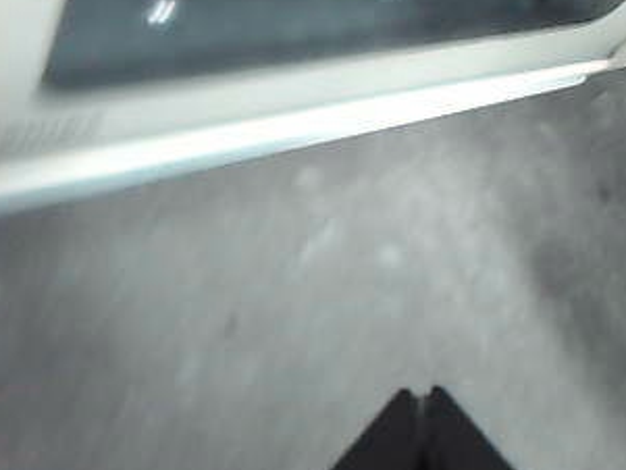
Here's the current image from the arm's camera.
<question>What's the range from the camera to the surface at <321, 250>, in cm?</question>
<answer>around 36.1 cm</answer>
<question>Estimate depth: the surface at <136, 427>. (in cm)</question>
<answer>around 31.2 cm</answer>
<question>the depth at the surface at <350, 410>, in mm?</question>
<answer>around 340 mm</answer>
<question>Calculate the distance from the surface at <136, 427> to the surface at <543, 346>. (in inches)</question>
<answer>around 6.5 in</answer>
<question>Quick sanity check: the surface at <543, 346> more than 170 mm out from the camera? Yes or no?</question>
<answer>yes</answer>
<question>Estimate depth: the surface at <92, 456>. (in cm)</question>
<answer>around 30.4 cm</answer>
